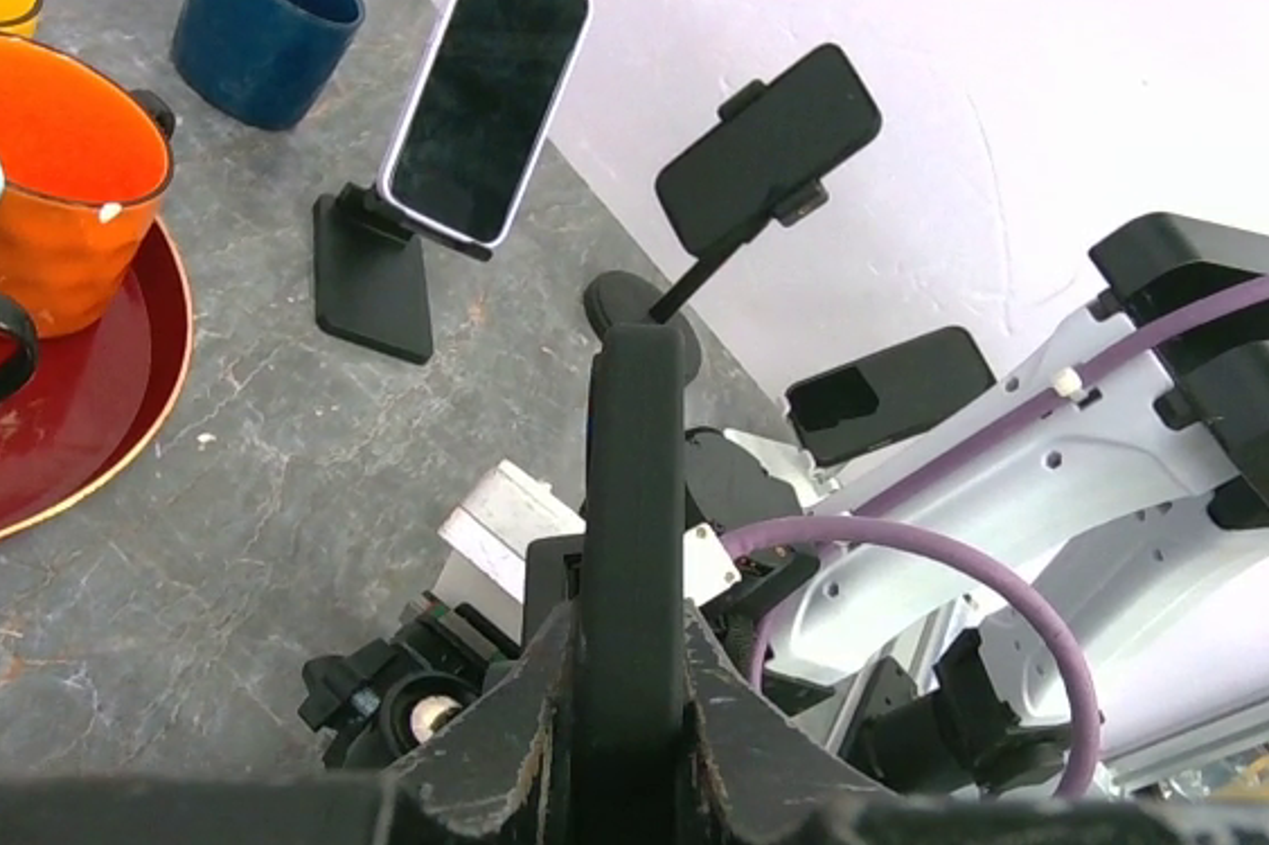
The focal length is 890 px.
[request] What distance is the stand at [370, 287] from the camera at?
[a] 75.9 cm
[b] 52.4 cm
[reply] [b] 52.4 cm
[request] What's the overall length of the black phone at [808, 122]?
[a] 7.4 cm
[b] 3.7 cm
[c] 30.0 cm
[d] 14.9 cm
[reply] [d] 14.9 cm
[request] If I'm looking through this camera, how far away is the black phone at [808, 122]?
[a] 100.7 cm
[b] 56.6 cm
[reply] [b] 56.6 cm
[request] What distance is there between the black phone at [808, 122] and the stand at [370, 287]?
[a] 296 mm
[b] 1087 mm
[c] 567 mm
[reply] [a] 296 mm
